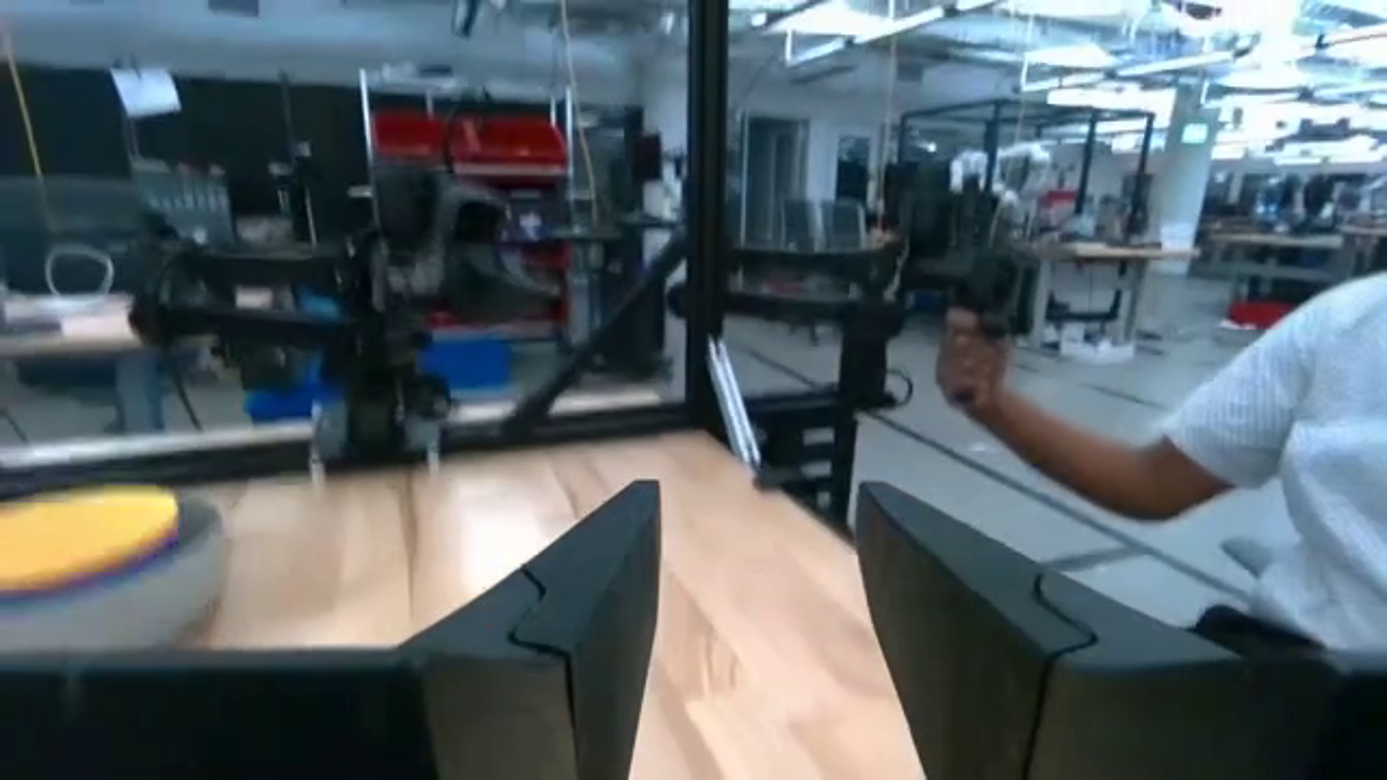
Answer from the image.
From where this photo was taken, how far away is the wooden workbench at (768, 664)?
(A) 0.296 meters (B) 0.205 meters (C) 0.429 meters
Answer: (C) 0.429 meters
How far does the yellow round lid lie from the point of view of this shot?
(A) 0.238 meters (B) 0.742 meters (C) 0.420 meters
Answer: (C) 0.420 meters
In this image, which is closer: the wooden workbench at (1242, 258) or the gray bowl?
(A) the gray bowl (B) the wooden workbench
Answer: (A) the gray bowl
